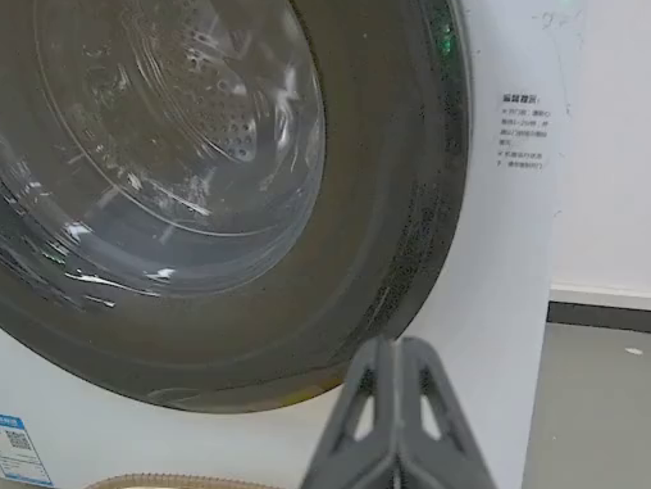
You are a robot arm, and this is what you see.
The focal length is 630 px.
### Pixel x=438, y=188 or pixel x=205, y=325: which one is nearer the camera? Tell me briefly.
That's pixel x=438, y=188.

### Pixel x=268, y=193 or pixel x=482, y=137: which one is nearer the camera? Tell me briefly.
That's pixel x=482, y=137.

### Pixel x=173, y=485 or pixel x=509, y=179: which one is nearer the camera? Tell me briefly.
That's pixel x=509, y=179.

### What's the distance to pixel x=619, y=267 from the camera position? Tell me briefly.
93.3 cm, roughly.

